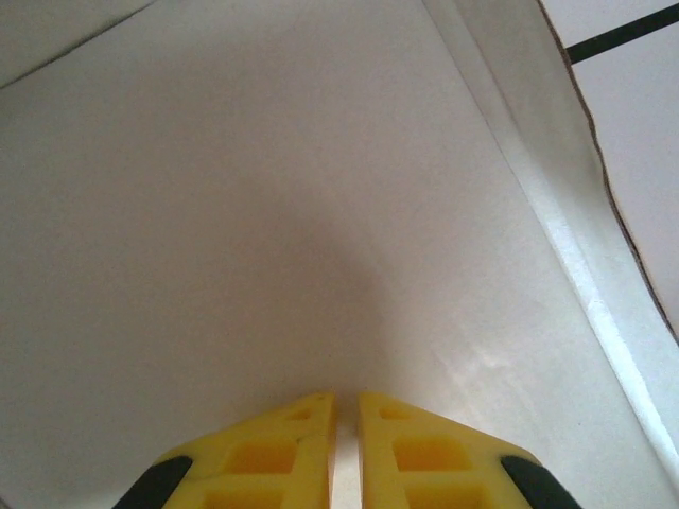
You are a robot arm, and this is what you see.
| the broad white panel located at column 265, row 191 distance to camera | 9 centimetres |
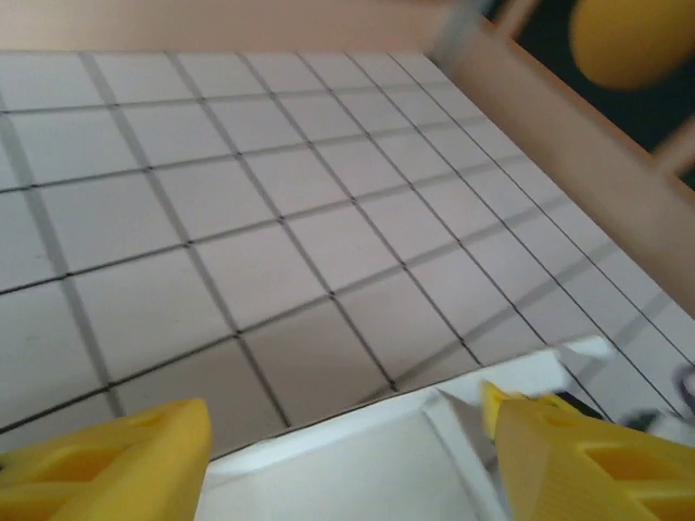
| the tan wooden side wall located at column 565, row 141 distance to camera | 72 centimetres |
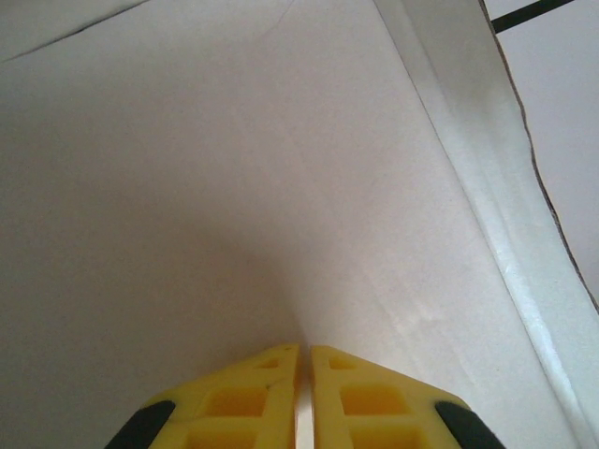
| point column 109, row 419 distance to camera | 8 centimetres |
